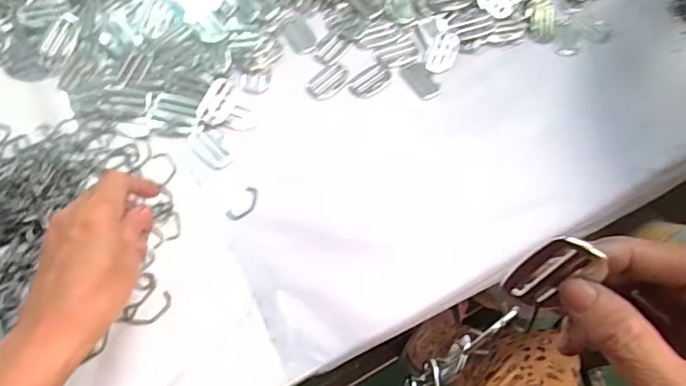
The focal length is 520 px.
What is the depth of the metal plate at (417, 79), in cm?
52.8
